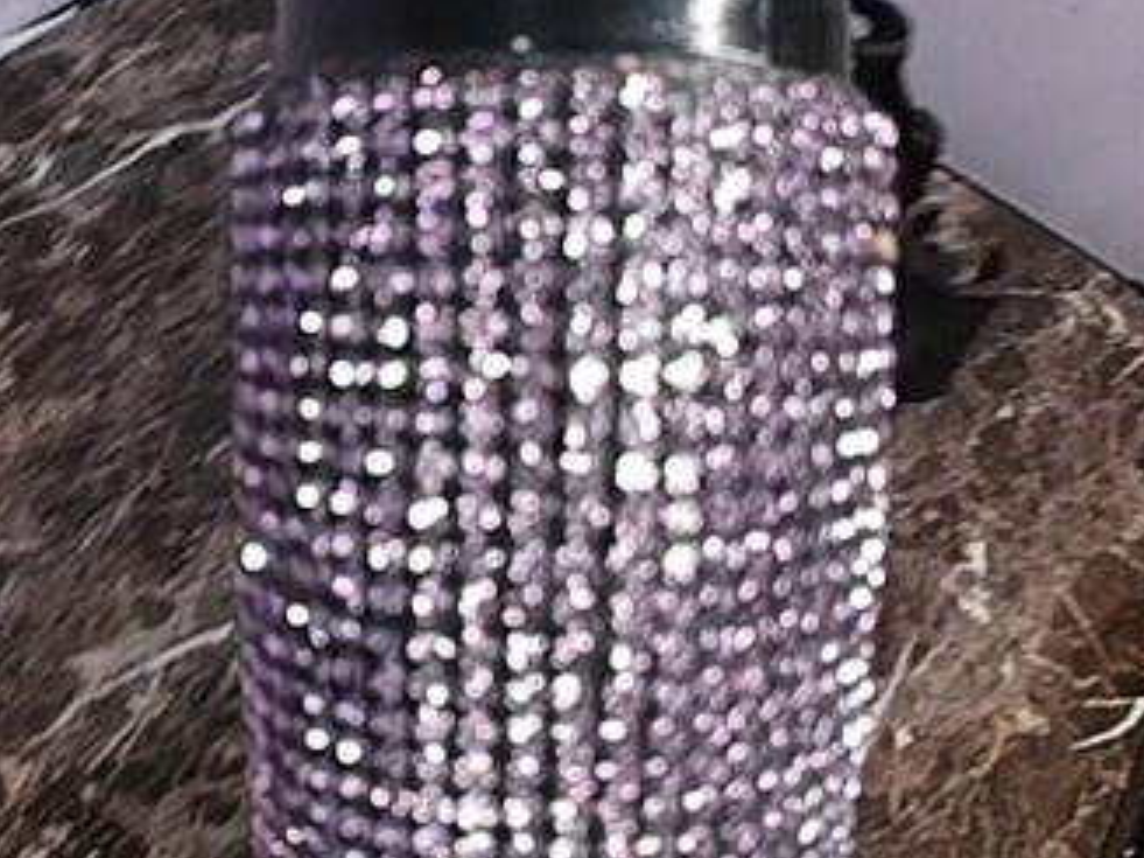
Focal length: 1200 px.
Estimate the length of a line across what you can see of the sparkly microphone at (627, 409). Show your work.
Physical size ≈ 3.5 cm
Edges: (239, 409), (886, 409)
Size in the image = 886 - 239 = 647 px
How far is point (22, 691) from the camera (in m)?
0.419
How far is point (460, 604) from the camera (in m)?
0.056
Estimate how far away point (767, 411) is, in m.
0.058
